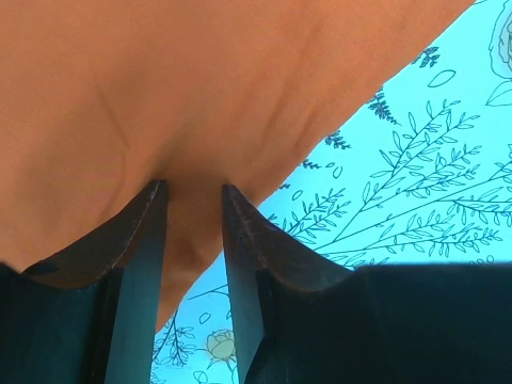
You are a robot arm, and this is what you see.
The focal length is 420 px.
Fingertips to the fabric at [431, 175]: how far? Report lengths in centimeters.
About 9 centimeters.
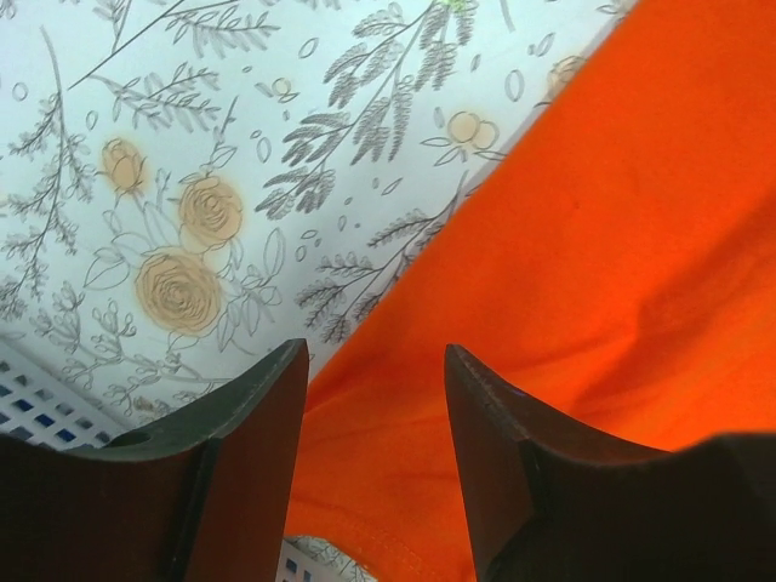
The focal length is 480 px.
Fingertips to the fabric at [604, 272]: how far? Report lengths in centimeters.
About 9 centimeters.
